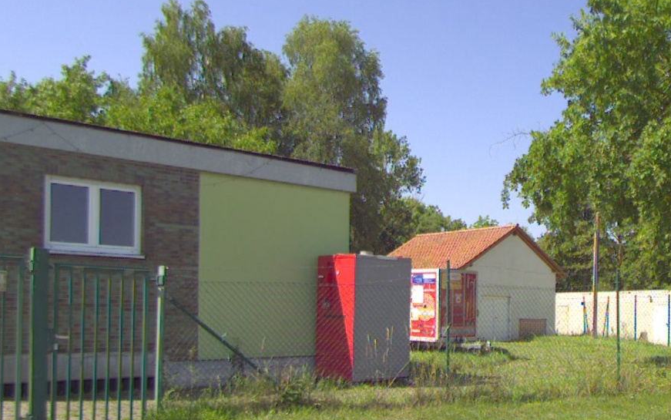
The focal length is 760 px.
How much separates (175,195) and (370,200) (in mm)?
32270

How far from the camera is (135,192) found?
42.6 feet

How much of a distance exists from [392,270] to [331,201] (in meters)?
1.94

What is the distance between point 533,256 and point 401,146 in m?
36.0

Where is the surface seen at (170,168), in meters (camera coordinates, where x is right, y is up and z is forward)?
(-2.66, 0.62, 13.22)

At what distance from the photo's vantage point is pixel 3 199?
11.7m

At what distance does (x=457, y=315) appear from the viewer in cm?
2073

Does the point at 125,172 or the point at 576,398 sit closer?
the point at 576,398

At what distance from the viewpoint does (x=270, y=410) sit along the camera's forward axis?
9132 mm

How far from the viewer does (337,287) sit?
540 inches

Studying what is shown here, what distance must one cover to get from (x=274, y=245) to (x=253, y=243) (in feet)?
1.36

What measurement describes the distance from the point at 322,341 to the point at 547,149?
7.57 metres

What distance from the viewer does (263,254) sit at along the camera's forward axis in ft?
46.2

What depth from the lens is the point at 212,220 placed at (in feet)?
44.6

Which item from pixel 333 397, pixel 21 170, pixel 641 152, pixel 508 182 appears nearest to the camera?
pixel 333 397

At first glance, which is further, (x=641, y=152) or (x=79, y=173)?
(x=641, y=152)

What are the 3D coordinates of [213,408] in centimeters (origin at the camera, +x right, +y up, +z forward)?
(-142, -223, 900)

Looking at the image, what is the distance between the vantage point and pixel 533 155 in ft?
61.5

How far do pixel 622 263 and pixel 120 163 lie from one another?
46915 mm

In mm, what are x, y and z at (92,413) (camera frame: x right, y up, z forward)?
(-2878, -2358, 9403)

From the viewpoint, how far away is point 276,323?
46.2 ft

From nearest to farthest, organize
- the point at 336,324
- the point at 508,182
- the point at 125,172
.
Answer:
1. the point at 125,172
2. the point at 336,324
3. the point at 508,182

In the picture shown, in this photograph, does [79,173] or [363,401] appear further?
[79,173]
